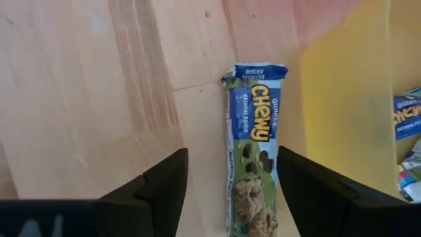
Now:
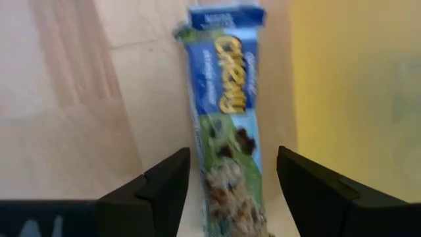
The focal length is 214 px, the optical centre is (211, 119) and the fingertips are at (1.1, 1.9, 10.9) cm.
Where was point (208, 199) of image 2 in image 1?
[234, 204]
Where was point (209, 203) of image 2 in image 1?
[235, 207]
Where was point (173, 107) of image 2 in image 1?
[215, 136]
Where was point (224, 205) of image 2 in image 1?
[247, 210]
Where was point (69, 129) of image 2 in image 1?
[140, 149]
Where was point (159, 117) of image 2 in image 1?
[204, 142]
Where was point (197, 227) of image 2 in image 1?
[220, 229]
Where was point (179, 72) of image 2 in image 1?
[221, 108]
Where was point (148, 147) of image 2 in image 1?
[197, 167]
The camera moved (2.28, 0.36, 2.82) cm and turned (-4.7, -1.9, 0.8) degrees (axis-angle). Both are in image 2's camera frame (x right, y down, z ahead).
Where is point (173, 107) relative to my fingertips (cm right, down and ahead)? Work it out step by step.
Match in image 1: (215, 136)
Lens distortion: small
With the camera's turn undone = (215, 136) rotated by (4.7, 1.9, -0.8) degrees = (222, 118)
Shift in x = 222 - 173 = 49 px
Pixels from centre = 222 - 211 = 11 px
Depth = (focal length · move right - pixels from centre · move ahead) / shift = (214 · 2.28 - 11 · 2.82) / 49 = (487.92 - 31.02) / 49 = 456.9 / 49 = 9.3 cm
Right of the camera = (x - centre x) · depth / focal length = (173 - 211) · 9.3 / 214 = -1.7 cm
Down from the camera = (y - centre y) · depth / focal length = (107 - 119) · 9.3 / 214 = -0.5 cm
Offset = (right, down, depth) - fingertips = (-1.7, -0.5, 9.3) - (1.1, 1.9, 10.9) = (-2.8, -2.4, -1.6) cm
Between the fingers? no
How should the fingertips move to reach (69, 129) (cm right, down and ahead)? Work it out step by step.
Match in image 1: (140, 149)
Lens distortion: small
With the camera's turn undone = (140, 149) rotated by (4.7, 1.9, -0.8) degrees = (149, 132)
Shift in x = 149 - 69 = 80 px
Pixels from centre = 149 - 211 = -62 px
Depth = (focal length · move right - pixels from centre · move ahead) / shift = (214 · 2.28 - (-62) · 2.82) / 80 = (487.92 - (-174.84)) / 80 = 662.76 / 80 = 8.3 cm
Right of the camera = (x - centre x) · depth / focal length = (69 - 211) · 8.3 / 214 = -5.5 cm
Down from the camera = (y - centre y) · depth / focal length = (129 - 119) · 8.3 / 214 = 0.4 cm
Offset = (right, down, depth) - fingertips = (-5.5, 0.4, 8.3) - (1.1, 1.9, 10.9) = (-6.6, -1.5, -2.6) cm
Between the fingers? no
